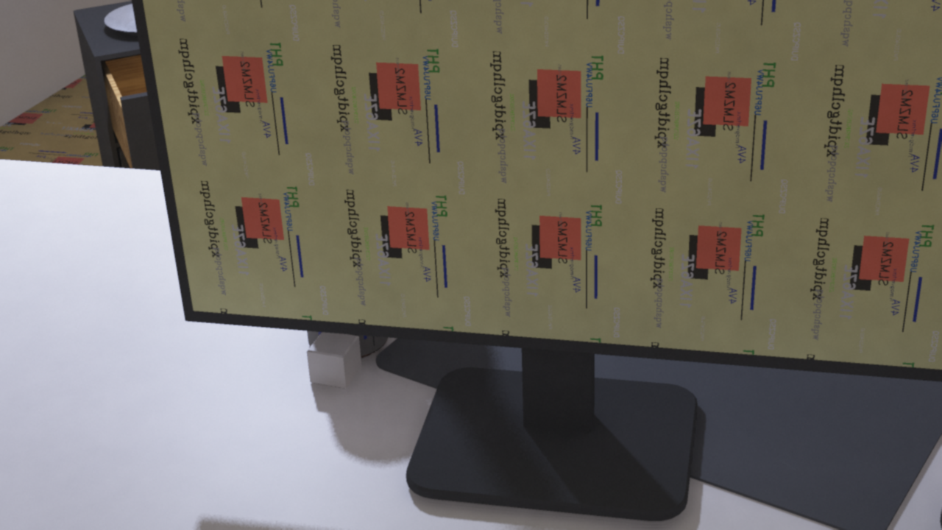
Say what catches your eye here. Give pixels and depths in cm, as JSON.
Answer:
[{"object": "monitor", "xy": [561, 206], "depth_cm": 103.8}]

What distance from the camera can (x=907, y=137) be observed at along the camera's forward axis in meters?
0.959

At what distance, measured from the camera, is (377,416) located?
1.202 metres

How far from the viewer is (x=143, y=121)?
85.84 inches

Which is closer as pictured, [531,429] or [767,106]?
[767,106]

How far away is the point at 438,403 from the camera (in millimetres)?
1192

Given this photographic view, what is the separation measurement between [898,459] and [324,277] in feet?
1.557

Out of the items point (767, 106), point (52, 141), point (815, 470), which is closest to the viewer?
point (767, 106)

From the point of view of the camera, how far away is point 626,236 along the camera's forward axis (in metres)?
1.040

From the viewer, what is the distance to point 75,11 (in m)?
2.462

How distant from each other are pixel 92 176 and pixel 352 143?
66.6 cm

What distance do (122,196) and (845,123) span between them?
0.882 meters

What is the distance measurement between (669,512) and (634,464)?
0.198ft

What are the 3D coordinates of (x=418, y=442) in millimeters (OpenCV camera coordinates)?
(-42, 143, 1147)

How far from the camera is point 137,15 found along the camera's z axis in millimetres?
1029

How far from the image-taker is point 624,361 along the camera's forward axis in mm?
1253

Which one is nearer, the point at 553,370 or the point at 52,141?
the point at 553,370

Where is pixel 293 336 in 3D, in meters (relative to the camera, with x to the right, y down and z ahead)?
(-0.164, 0.066, 1.313)
